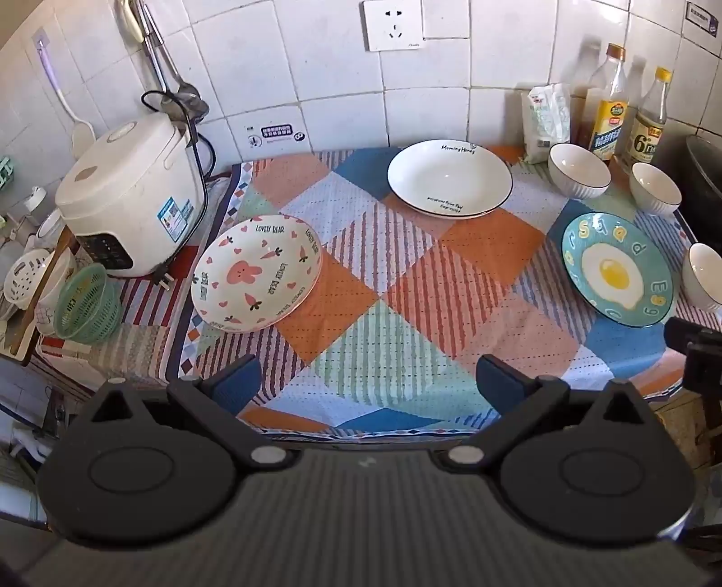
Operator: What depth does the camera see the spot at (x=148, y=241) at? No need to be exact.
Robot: 45 cm
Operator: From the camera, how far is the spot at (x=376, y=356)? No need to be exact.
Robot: 39 cm
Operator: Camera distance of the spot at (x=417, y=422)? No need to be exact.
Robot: 39 cm
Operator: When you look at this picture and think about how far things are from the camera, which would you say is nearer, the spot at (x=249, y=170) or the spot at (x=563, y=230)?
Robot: the spot at (x=563, y=230)
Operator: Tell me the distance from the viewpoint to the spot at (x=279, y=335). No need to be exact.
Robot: 42 cm
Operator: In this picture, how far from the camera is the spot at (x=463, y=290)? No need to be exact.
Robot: 42 cm
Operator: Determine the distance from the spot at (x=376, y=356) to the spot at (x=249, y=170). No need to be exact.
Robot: 46 cm
